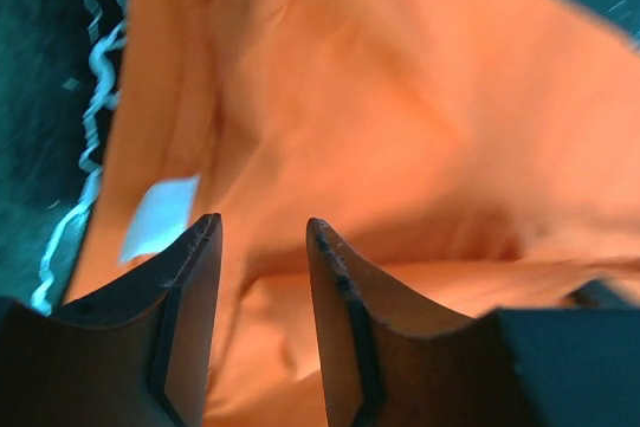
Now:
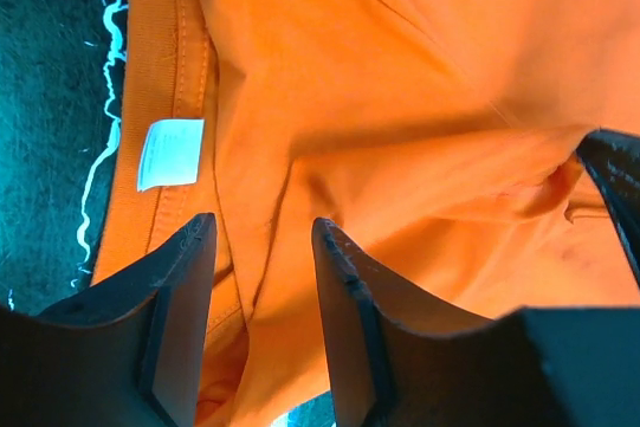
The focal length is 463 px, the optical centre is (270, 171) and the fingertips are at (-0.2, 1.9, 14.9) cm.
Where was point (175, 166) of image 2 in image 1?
[161, 231]
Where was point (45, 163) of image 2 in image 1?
[2, 219]
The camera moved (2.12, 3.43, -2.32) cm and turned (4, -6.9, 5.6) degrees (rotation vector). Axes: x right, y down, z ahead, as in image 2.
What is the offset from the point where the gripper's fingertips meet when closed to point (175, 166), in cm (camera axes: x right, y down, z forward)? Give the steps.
In image 1: (161, 231)
Lens distortion: small
With the camera's turn undone = (161, 231) rotated by (-4, 6.9, -5.6) degrees = (225, 270)
Disparity in y = 270 - 166 = 104 px
Pixels from centre = 270 - 171 = 99 px
Depth = (focal length · move down - pixels from centre · move ahead) / disparity = (463 · 3.43 - 99 · (-2.32)) / 104 = (1588.09 - (-229.68)) / 104 = 1817.77 / 104 = 17.5 cm
Right of the camera = (x - centre x) · depth / focal length = (175 - 270) · 17.5 / 463 = -3.6 cm
Down from the camera = (y - centre y) · depth / focal length = (166 - 171) · 17.5 / 463 = -0.2 cm
From the fingertips = (right, down, depth) - fingertips = (-3.6, -0.2, 17.5) - (-0.2, 1.9, 14.9) = (-3.4, -2.1, 2.6) cm
Between the fingers? no
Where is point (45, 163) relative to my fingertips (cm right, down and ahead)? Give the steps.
In image 1: (2, 219)
Lens distortion: small
With the camera's turn undone = (2, 219) rotated by (-4, 6.9, -5.6) degrees = (76, 270)
Disparity in y = 270 - 163 = 107 px
Pixels from centre = 270 - 171 = 99 px
Depth = (focal length · move down - pixels from centre · move ahead) / disparity = (463 · 3.43 - 99 · (-2.32)) / 107 = (1588.09 - (-229.68)) / 107 = 1817.77 / 107 = 17.0 cm
Right of the camera = (x - centre x) · depth / focal length = (45 - 270) · 17.0 / 463 = -8.3 cm
Down from the camera = (y - centre y) · depth / focal length = (163 - 171) · 17.0 / 463 = -0.3 cm
From the fingertips = (right, down, depth) - fingertips = (-8.3, -0.3, 17.0) - (-0.2, 1.9, 14.9) = (-8.1, -2.2, 2.1) cm
Between the fingers? no
